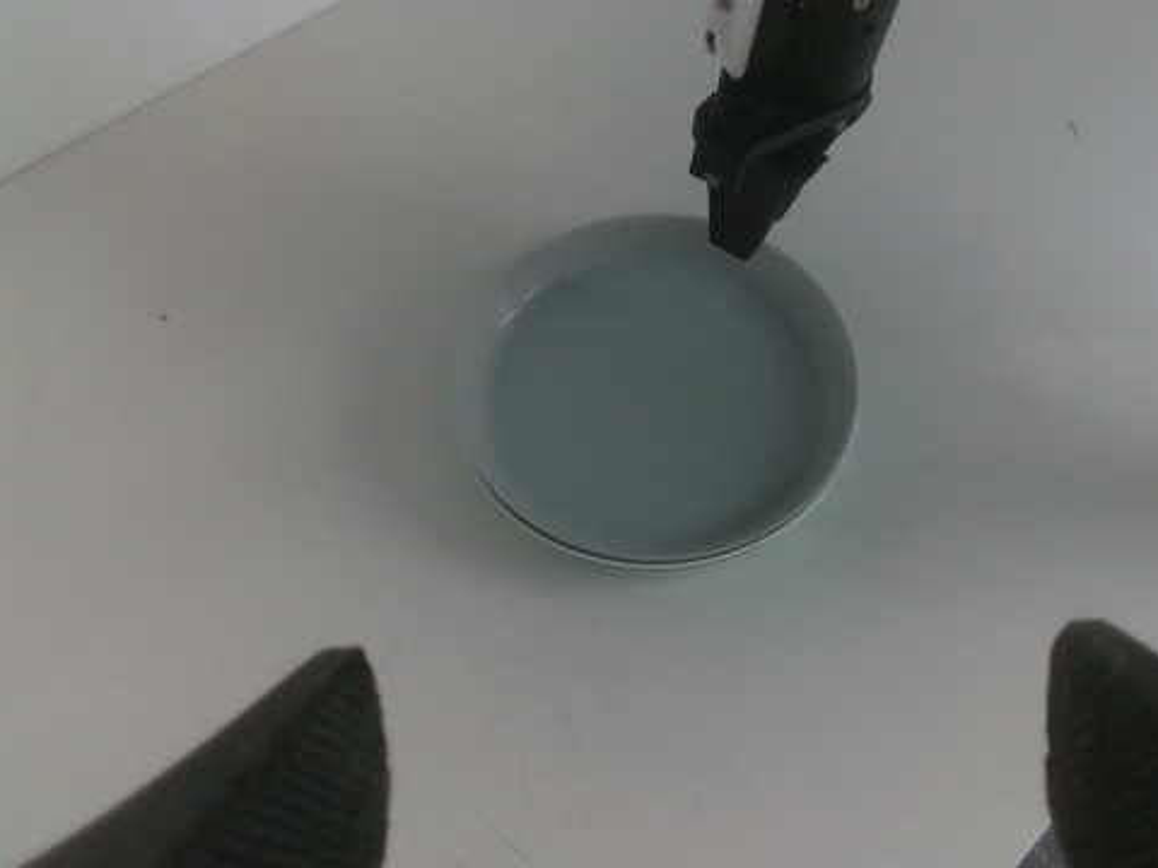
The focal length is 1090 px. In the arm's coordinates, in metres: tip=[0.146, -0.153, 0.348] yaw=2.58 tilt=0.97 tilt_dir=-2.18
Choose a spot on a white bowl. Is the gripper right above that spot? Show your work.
White bowl: pixel (638, 555)
Spot straight below the gripper: below the picture
Offset right in the picture ≈ -0.008 m
Offset up in the picture ≈ 0.183 m
Picture right, in the arm's axes = (cos(yaw), sin(yaw)) = (cos(2.58), sin(2.58)) = (-0.846, 0.533)
Picture up, in the arm's axes = (-sin(yaw), cos(yaw)) = (-0.533, -0.846)
Move = offset right × picture right + offset up × picture up = -0.008 × (-0.846, 0.533) + 0.183 × (-0.533, -0.846) = (-0.091, -0.159) m
New position = tip + move = (0.146, -0.153) + (-0.091, -0.159) = (0.055, -0.312) m
Length of the move = √((-0.091)² + (-0.159)²) = 0.183 m
Lined up (within 0.02 m)? 0.183 ≥ 0.02, so no
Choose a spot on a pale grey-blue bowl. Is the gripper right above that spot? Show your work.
Pale grey-blue bowl: pixel (650, 384)
Spot straight below the gripper: below the picture
Offset right in the picture ≈ -0.001 m
Offset up in the picture ≈ 0.284 m
Picture right, in the arm's axes = (cos(yaw), sin(yaw)) = (cos(2.58), sin(2.58)) = (-0.846, 0.533)
Picture up, in the arm's axes = (-sin(yaw), cos(yaw)) = (-0.533, -0.846)
Move = offset right × picture right + offset up × picture up = -0.001 × (-0.846, 0.533) + 0.284 × (-0.533, -0.846) = (-0.151, -0.241) m
New position = tip + move = (0.146, -0.153) + (-0.151, -0.241) = (-0.005, -0.394) m
Length of the move = √((-0.151)² + (-0.241)²) = 0.284 m
Lined up (within 0.02 m)? 0.284 ≥ 0.02, so no
